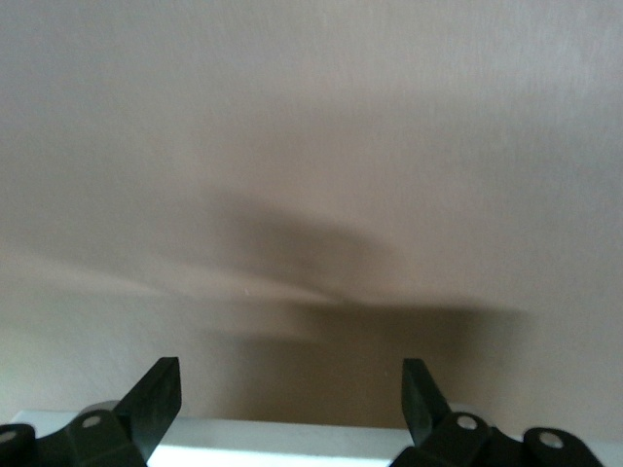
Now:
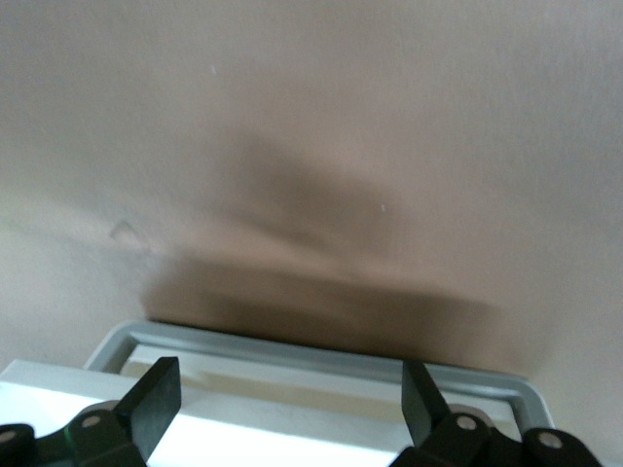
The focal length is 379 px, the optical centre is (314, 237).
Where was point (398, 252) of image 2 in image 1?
hidden
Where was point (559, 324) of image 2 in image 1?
hidden
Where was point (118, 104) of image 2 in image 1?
[170, 315]
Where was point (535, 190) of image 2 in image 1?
[502, 357]
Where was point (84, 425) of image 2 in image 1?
on the gripper
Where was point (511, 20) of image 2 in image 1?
[462, 261]
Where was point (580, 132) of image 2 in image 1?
[525, 321]
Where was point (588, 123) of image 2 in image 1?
[529, 315]
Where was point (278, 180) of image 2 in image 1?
[300, 360]
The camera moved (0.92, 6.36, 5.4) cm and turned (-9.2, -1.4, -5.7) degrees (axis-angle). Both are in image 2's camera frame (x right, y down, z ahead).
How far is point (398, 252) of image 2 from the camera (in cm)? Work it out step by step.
Match in image 1: hidden, so can't triangulate
Estimated depth ≈ 19.7 cm
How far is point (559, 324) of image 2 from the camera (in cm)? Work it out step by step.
Match in image 1: hidden, so can't triangulate
Estimated depth ≈ 20.7 cm
